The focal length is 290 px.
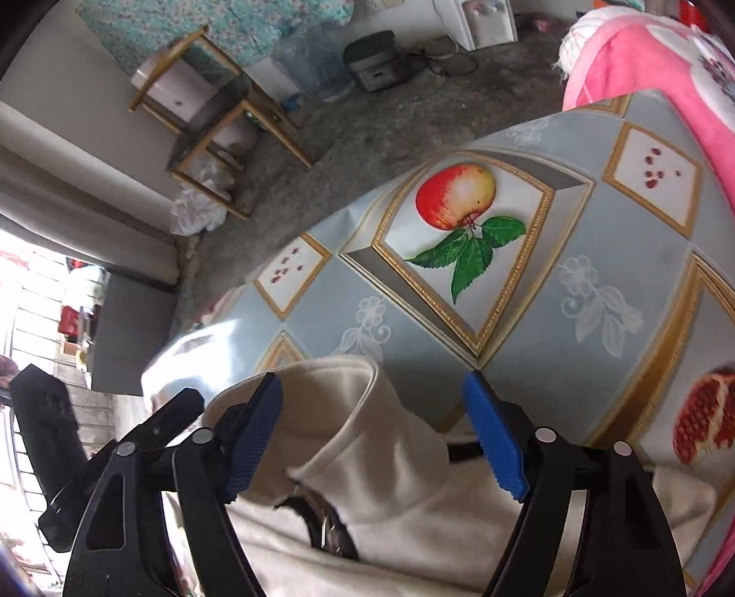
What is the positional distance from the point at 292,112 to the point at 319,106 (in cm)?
18.2

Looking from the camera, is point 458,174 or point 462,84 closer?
point 458,174

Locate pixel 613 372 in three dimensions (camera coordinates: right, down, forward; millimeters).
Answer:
(126, 38, 106)

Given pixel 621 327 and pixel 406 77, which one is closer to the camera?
pixel 621 327

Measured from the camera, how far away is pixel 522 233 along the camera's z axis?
14.8 centimetres

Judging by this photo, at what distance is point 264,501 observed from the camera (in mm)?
131

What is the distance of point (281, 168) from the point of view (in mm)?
1102

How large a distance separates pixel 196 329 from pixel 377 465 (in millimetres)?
276

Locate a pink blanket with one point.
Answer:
[651,63]

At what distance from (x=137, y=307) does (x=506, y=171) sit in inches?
56.49

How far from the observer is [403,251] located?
0.193 metres

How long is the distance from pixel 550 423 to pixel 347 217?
0.204 m

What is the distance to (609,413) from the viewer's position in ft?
0.334

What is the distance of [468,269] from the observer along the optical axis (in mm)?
165

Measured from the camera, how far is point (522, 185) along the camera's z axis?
151 millimetres

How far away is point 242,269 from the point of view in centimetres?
102.8

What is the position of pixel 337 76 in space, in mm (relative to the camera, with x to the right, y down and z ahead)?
(-142, -997, 1027)

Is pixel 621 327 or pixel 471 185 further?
pixel 471 185
